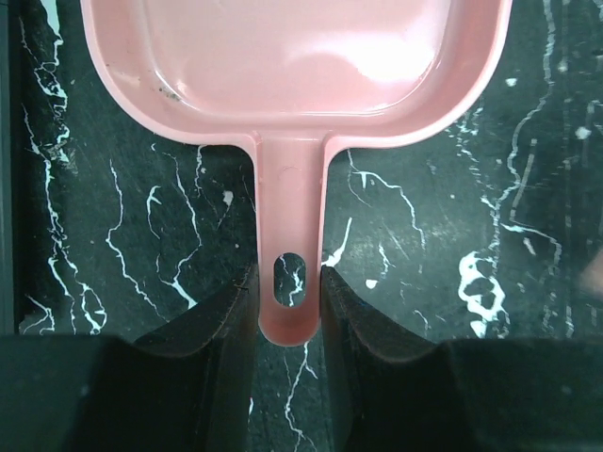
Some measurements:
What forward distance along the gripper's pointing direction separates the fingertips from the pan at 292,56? around 0.065m
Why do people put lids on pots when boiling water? A lid traps heat so the water boils sooner.
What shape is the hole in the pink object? An elongated oval.
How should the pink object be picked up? Grip it firmly by its handle.
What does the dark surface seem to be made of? It looks like dark marble or a marble-patterned material.
